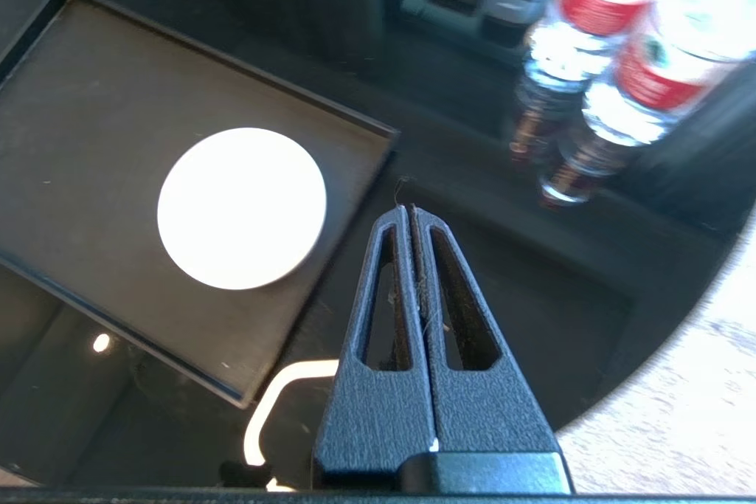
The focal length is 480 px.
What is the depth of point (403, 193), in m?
0.39
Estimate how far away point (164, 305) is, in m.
0.37
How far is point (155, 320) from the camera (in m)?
0.37
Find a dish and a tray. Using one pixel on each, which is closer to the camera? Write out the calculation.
Dish: pixel (243, 207), depth ~ 36.9 cm
Tray: pixel (46, 156), depth ~ 41.4 cm
Comparison: 36.9 < 41.4
Closer: dish
